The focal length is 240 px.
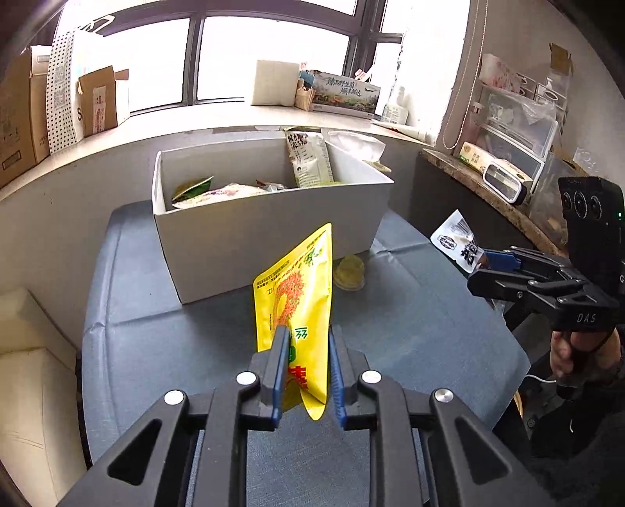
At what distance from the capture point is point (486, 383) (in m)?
0.221

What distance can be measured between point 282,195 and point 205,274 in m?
0.113

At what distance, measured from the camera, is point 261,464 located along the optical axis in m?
0.148

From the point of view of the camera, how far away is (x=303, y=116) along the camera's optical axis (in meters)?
0.578

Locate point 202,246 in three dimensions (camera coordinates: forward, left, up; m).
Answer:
(0.212, 0.101, 0.023)

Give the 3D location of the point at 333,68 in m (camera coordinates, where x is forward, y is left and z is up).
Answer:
(0.827, -0.119, 0.951)

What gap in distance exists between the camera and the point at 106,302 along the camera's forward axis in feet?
0.724

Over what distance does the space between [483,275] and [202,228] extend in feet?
0.748

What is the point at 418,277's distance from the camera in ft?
1.131

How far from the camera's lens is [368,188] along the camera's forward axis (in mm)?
273

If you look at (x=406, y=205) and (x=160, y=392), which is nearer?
(x=160, y=392)

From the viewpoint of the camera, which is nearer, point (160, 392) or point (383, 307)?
point (160, 392)

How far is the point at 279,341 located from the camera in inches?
4.09

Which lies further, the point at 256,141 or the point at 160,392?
the point at 256,141

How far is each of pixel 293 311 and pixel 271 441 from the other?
132 millimetres

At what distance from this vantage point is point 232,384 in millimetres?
75

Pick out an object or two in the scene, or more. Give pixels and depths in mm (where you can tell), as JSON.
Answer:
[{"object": "packet", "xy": [455, 238], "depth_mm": 155}, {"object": "yellow snack pouch", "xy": [297, 281], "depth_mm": 138}, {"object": "small yellow jelly cup", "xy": [349, 273], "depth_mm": 304}, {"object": "cluttered shelf", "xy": [508, 129]}, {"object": "white box", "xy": [274, 238], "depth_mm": 254}]

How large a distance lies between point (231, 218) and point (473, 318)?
35.7 centimetres
